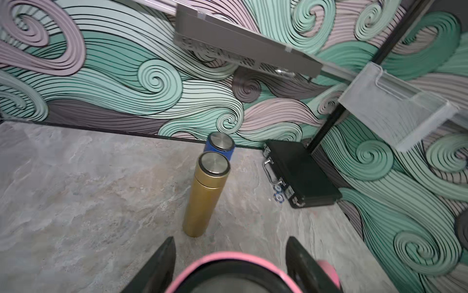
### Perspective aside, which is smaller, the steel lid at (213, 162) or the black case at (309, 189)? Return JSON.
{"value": "steel lid"}

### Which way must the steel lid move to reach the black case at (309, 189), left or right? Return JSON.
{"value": "right"}

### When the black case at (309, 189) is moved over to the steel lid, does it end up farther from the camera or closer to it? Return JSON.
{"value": "closer"}

